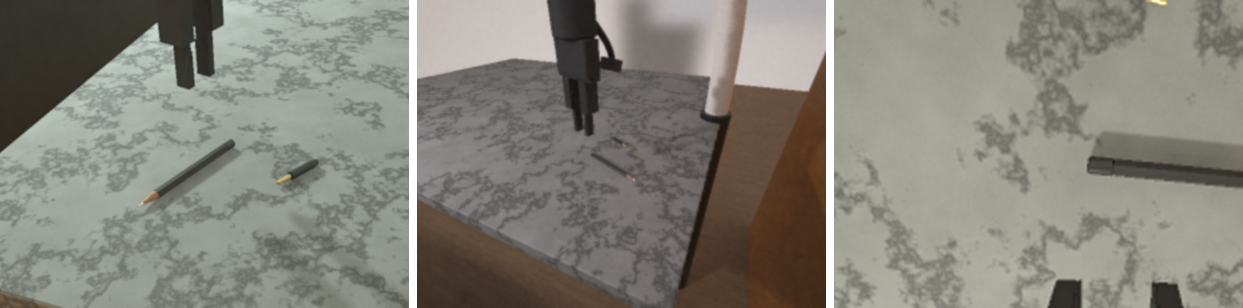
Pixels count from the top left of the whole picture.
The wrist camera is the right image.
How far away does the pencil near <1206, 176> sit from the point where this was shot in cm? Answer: 16.5
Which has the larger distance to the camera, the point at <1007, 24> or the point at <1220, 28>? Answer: point at <1007, 24>
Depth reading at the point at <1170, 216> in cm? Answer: 18.3
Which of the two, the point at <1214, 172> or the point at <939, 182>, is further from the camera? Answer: point at <939, 182>
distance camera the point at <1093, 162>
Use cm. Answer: 17.8
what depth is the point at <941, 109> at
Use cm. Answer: 20.1
